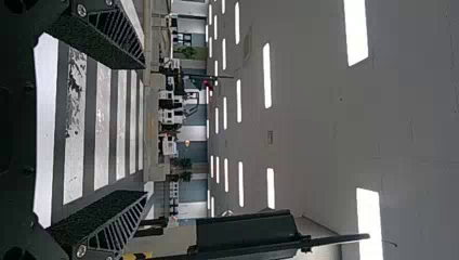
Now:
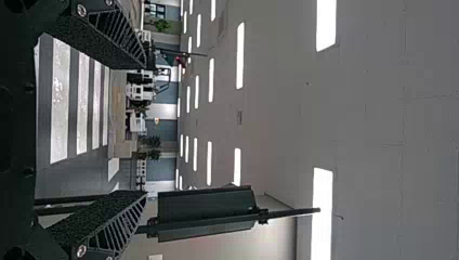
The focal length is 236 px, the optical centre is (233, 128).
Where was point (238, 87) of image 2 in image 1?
[267, 106]
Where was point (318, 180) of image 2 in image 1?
[363, 202]
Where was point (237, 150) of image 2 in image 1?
[270, 170]
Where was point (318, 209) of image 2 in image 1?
[367, 235]
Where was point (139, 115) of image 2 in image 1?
[170, 138]
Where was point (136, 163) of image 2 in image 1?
[169, 185]
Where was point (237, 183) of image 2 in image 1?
[272, 205]
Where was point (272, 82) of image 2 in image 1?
[302, 100]
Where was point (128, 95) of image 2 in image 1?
[160, 120]
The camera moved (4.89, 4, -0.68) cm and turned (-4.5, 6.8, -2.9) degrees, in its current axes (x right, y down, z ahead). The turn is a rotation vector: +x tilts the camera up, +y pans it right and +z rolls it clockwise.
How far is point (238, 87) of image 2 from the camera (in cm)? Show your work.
Match in image 1: (267, 106)
Lens distortion: small
Without the rotation = (267, 106) rotated by (4.5, -6.8, 2.9) degrees = (240, 88)
Shift in x = 240 − 238 = 2 px, too small to triangulate
Depth by eye ≈ 463.4 cm
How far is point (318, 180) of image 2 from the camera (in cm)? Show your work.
Match in image 1: (363, 202)
Lens distortion: small
Without the rotation = (363, 202) rotated by (4.5, -6.8, 2.9) degrees = (323, 184)
Shift in x = 323 − 318 = 5 px, too small to triangulate
Depth by eye ≈ 229.0 cm
